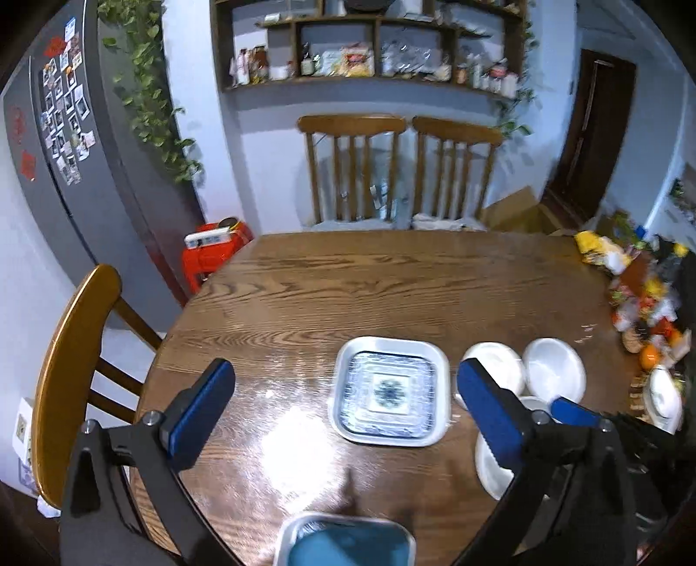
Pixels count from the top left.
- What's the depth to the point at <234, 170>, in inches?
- Its depth is about 43.1 inches.
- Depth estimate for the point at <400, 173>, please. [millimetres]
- Close to 1233 millimetres.
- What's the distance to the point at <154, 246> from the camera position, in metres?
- Looks like 0.887 metres.
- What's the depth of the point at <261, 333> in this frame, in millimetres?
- It's roughly 396 millimetres from the lens.
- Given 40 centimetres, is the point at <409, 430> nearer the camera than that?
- Yep
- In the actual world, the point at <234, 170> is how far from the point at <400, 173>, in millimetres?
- About 808 millimetres apart.
